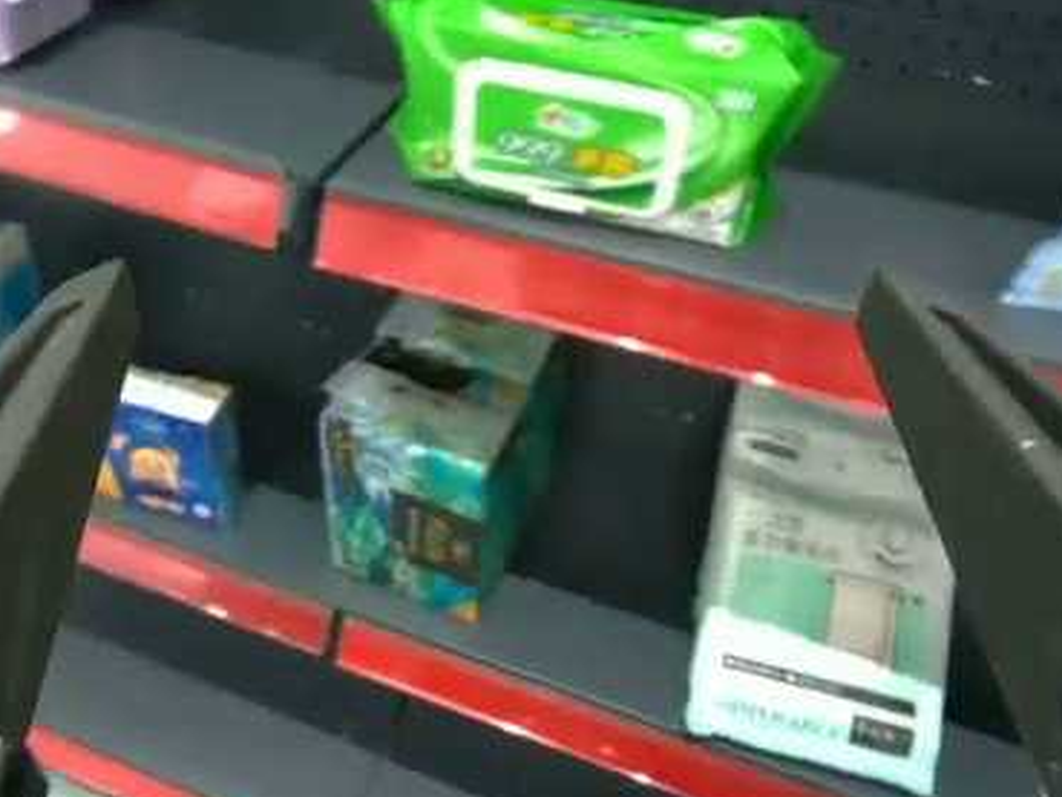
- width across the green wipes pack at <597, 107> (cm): 11
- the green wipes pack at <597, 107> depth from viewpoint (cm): 45
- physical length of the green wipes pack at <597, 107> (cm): 19
